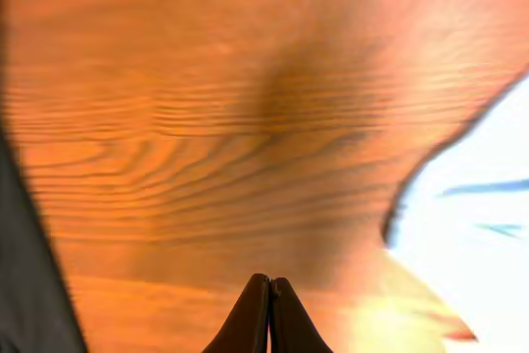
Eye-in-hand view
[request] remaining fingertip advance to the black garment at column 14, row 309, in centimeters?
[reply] 15.0 centimeters.
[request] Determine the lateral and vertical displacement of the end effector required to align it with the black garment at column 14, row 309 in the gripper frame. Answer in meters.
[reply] Left by 0.253 meters; down by 0.181 meters.
